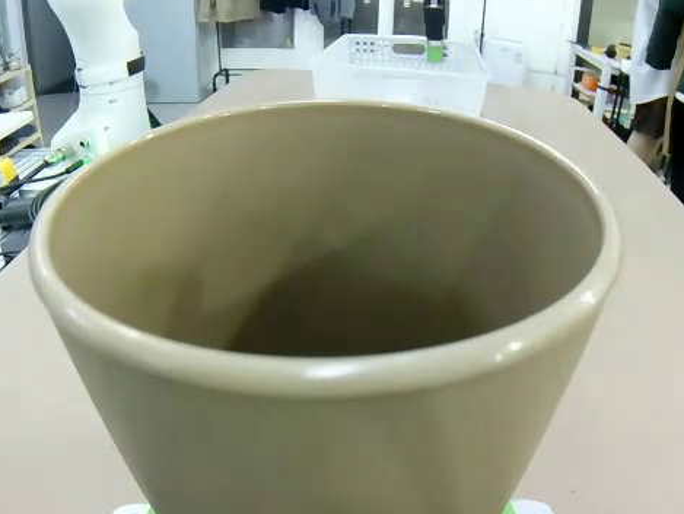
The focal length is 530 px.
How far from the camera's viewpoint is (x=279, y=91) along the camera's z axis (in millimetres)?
763

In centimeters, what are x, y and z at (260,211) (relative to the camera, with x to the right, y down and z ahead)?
(-1.8, -1.0, 11.6)

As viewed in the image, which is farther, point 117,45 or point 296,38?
point 296,38

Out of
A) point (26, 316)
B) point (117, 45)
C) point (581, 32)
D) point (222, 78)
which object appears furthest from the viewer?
point (222, 78)

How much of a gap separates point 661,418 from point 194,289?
25.1 cm

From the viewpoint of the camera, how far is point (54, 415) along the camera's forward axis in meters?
0.231

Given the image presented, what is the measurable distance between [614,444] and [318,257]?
0.195 metres

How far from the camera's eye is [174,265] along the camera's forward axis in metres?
0.107

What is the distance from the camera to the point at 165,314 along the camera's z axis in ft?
0.353

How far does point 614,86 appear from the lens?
2.412 m

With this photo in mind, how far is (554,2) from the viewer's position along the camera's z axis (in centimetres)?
324.9

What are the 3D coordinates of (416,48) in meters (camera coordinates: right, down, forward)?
(0.120, -0.336, 0.808)

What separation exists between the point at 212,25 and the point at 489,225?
3.902 m

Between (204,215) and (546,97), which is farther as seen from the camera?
(546,97)

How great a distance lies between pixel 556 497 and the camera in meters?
0.202

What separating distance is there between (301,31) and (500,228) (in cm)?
385.1

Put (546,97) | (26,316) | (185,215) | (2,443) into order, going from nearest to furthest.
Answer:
(185,215)
(2,443)
(26,316)
(546,97)

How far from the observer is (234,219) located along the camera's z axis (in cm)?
11.4

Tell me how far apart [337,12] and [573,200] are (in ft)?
12.007

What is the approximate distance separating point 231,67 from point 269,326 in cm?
404.9

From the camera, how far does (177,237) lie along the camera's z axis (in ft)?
0.347

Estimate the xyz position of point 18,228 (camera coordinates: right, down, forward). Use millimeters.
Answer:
(-477, -51, 685)

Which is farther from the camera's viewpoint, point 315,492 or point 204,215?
point 204,215
